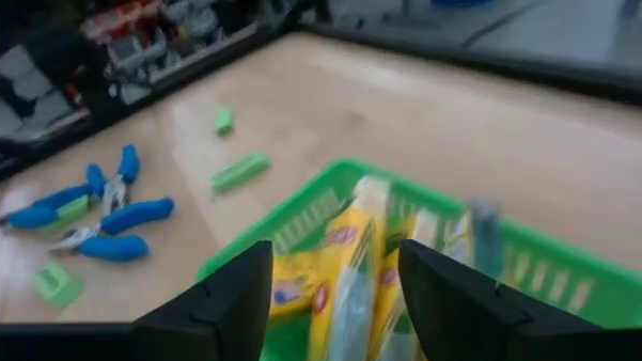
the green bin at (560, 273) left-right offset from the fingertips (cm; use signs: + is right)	9
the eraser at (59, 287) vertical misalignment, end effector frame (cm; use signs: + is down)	11
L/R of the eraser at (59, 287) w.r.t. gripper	left
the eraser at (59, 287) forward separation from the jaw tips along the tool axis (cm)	14
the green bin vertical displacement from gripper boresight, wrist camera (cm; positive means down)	2
